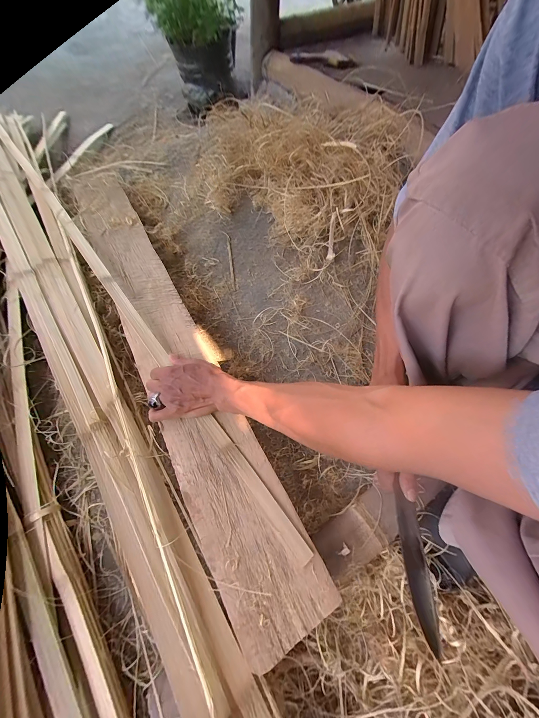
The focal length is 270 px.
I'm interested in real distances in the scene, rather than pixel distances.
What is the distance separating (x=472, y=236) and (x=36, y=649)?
0.61m

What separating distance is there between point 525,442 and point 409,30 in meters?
1.34

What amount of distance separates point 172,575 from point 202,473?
0.13 metres

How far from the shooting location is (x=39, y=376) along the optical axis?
53.6 cm

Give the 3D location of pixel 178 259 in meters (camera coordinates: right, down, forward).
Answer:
(-0.242, -0.264, 0.720)

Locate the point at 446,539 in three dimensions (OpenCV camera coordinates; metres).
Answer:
(0.222, 0.227, 0.339)

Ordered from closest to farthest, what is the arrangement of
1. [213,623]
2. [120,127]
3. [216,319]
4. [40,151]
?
[213,623]
[216,319]
[40,151]
[120,127]

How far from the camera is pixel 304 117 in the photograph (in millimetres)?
739

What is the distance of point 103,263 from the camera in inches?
22.43

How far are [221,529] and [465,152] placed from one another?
1.396 ft

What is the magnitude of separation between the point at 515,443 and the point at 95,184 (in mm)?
981

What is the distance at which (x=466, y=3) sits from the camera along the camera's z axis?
0.76m

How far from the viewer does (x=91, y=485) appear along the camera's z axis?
45.8cm

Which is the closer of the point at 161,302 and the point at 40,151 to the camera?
the point at 161,302

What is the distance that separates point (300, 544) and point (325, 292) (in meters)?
0.54

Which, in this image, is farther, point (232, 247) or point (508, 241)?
point (232, 247)

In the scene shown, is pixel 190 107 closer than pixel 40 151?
No

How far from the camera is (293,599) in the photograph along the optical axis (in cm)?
31.6

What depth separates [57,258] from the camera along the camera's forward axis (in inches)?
24.77

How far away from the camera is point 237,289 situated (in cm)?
67.9

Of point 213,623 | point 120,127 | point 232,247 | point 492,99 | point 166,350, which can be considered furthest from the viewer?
point 120,127

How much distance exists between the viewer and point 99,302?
58.6 centimetres

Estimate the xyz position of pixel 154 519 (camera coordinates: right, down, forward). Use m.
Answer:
(-0.160, 0.222, 0.373)
